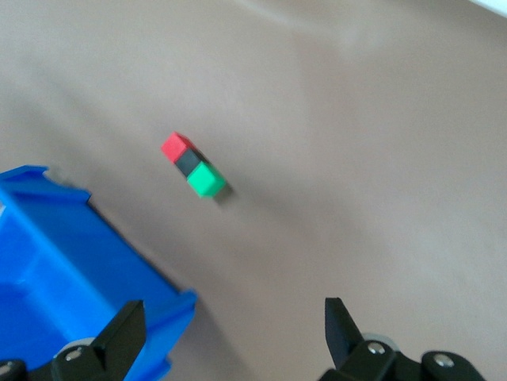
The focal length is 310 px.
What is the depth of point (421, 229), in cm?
37.4
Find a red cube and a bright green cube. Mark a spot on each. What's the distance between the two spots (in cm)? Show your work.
Red cube: at (178, 143), depth: about 45.1 cm
Bright green cube: at (204, 178), depth: about 43.2 cm
Offset in the image plane: about 6.8 cm
Depth offset = 45.1 - 43.2 = 1.9 cm
Straight-line distance = sqrt(offset in the image plane^2 + depth offset^2) = sqrt(6.8^2 + 1.9^2) = 7.1 cm
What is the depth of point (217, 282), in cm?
45.9
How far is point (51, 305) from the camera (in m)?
0.56
